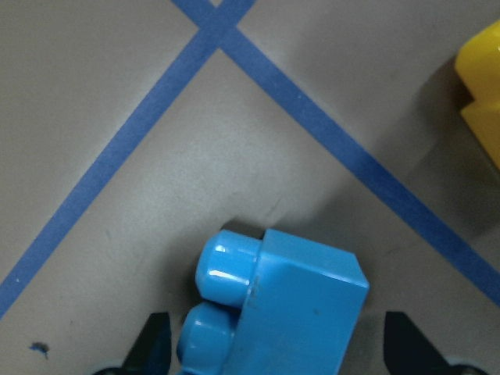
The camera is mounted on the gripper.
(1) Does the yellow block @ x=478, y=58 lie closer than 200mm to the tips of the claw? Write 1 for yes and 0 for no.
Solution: 1
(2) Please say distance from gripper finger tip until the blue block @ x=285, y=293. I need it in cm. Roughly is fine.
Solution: Roughly 4cm.
